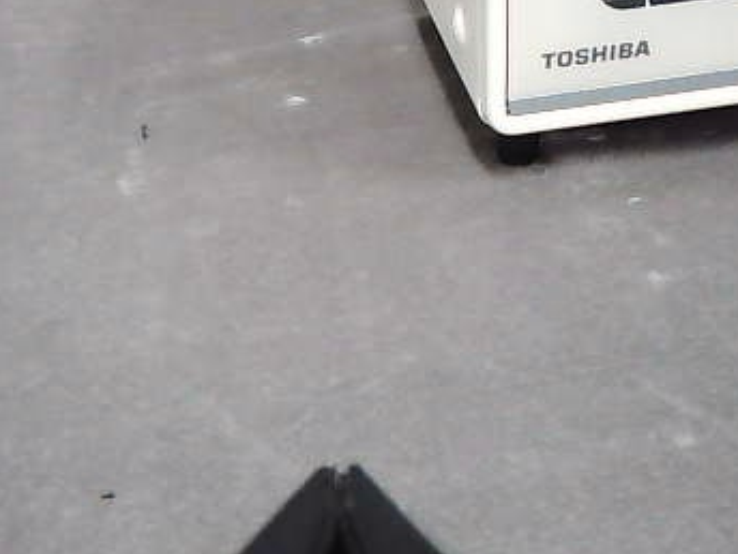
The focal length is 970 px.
[request] Please report the distance between the lens and point <651, 424>.
[reply] 11.3 inches
[request] Find the real distance, not the image one, between point <172, 387> and point <496, 288>.
[reply] 4.7 inches
[request] How far away does point <588, 552> sit from the point where this was shot?
[reply] 9.8 inches
[request] What's the camera's distance to point <335, 447>?
[reply] 11.3 inches
[request] depth of point <142, 398>
[reply] 12.3 inches
[request] Work out how far point <172, 387> is from the camera's viewpoint.
[reply] 12.4 inches
